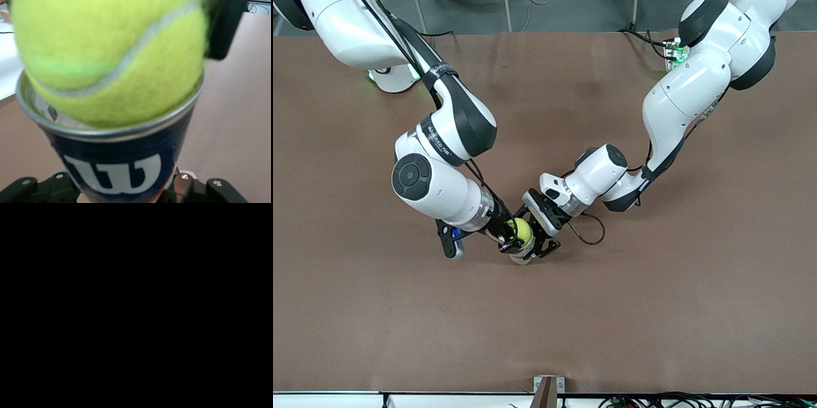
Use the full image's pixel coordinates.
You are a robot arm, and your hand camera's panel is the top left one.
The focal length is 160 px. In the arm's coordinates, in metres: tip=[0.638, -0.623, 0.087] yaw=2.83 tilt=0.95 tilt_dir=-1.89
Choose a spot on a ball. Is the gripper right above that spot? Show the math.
Ball: pixel (114, 59)
Where the gripper would land: (129, 196)
Error right in the picture ≈ 0.004 m
Error up in the picture ≈ -0.035 m (measured parallel to the ground, though from here the point appears above the landing spot)
Picture right, in the arm's axes = (cos(yaw), sin(yaw)) = (cos(2.83), sin(2.83)) = (-0.952, 0.307)
Picture up, in the arm's axes = (-sin(yaw), cos(yaw)) = (-0.307, -0.952)
Move = error right × picture right + error up × picture up = 0.004 × (-0.952, 0.307) + (-0.035) × (-0.307, -0.952) = (0.007, 0.035) m
Goal = tip + move = (0.638, -0.623) + (0.007, 0.035) = (0.645, -0.588) m
Length of the move = √(0.007² + 0.035²) = 0.036 m
Lined up (within 0.02 m)? 0.036 ≥ 0.02, so no
